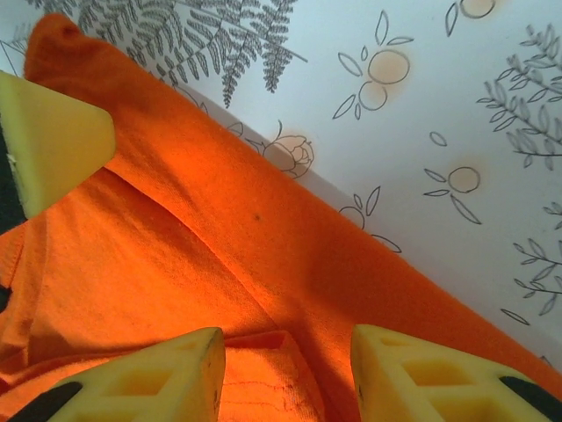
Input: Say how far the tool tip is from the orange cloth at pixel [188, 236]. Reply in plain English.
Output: Distance from the fingertips to the orange cloth: 0.059 m.
